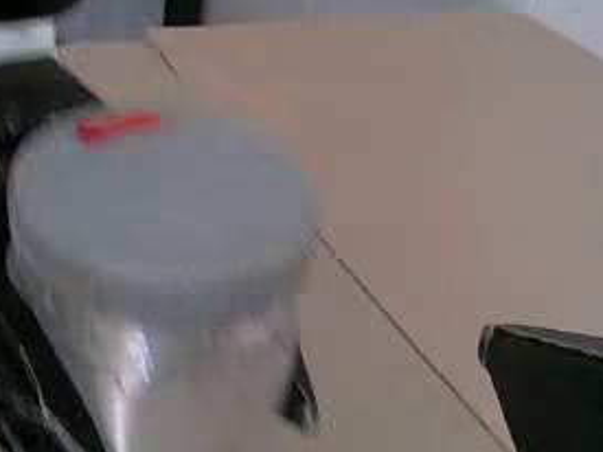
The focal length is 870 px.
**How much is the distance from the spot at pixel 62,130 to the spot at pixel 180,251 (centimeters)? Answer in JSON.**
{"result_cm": 3.9}

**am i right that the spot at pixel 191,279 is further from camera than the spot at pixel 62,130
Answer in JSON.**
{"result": false}

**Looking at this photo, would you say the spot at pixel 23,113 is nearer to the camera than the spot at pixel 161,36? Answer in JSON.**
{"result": true}

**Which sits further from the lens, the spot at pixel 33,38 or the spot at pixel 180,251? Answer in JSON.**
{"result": "spot at pixel 33,38"}

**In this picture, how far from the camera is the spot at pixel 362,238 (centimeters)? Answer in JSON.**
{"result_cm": 50.5}

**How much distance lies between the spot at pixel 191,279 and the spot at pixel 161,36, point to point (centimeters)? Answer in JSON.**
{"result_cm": 63.4}

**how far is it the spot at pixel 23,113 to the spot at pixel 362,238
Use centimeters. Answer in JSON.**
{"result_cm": 33.6}

